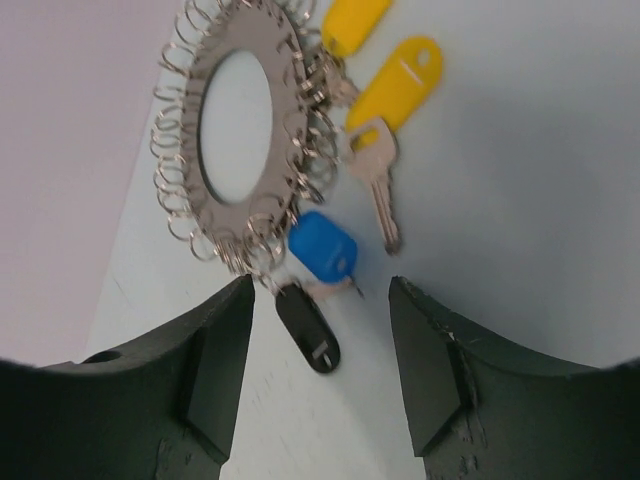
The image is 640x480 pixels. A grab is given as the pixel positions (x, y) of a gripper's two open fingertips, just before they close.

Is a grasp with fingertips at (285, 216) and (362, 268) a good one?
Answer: No

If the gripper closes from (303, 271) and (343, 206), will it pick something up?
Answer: Yes

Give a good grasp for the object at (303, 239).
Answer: [[306, 280], [337, 195]]

